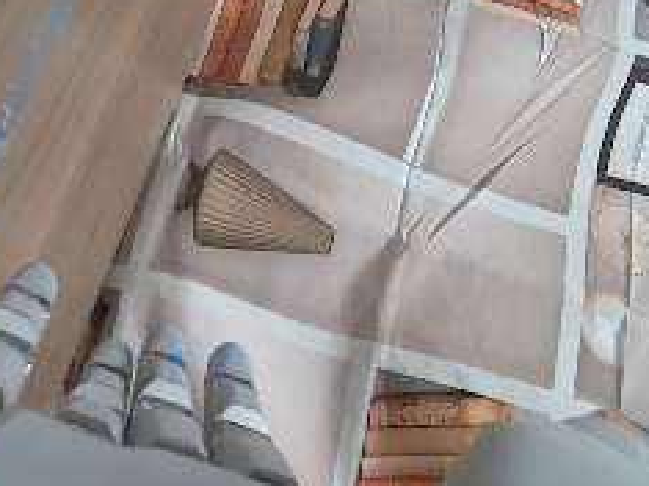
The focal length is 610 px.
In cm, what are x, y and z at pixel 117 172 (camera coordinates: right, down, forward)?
(-13.8, -4.3, 39.5)

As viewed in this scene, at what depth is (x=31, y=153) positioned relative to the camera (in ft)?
0.804

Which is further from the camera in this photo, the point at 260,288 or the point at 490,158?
the point at 490,158

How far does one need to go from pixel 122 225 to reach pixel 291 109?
171 millimetres

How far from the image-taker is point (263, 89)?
1.755 feet

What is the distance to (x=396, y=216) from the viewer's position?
54.9 centimetres

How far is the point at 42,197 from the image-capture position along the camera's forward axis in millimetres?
272

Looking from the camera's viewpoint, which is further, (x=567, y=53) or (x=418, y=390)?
(x=567, y=53)

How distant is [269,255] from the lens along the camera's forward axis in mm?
508

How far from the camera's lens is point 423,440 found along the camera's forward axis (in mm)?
495

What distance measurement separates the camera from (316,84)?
547 mm

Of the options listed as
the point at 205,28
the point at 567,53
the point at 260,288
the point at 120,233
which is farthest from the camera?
the point at 567,53

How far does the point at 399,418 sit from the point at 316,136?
0.743 ft

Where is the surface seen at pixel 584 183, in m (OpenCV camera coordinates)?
(0.226, -0.046, 0.597)

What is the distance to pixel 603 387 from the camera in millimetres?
523

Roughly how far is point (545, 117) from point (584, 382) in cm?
22.1

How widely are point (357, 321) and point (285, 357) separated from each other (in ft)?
0.220

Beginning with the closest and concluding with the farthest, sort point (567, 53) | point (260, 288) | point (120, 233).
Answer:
point (120, 233) → point (260, 288) → point (567, 53)

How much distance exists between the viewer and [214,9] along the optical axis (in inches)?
21.77

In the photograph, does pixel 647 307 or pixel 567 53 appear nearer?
pixel 647 307

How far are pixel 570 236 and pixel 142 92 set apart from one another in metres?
0.384

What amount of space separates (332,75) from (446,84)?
0.337ft

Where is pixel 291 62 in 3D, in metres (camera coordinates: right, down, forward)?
(-0.033, -0.143, 0.550)
